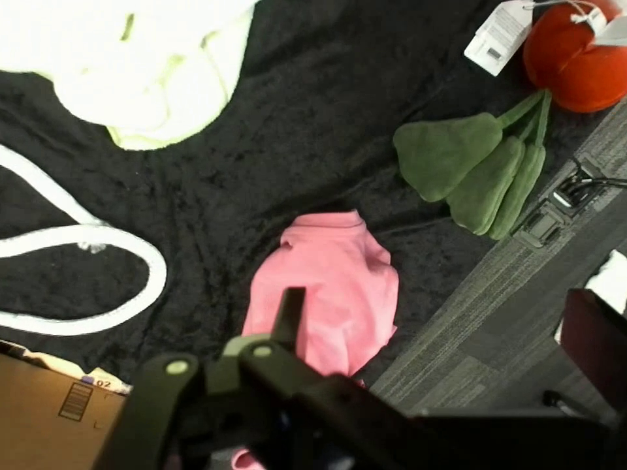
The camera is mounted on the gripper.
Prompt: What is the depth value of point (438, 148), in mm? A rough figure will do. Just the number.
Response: 374

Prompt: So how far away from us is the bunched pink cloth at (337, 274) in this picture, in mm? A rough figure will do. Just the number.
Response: 384

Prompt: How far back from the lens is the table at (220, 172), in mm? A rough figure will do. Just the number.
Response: 393

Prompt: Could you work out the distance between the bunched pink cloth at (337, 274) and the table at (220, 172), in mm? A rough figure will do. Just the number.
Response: 126

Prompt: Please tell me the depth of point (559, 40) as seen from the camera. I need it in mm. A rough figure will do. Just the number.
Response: 308

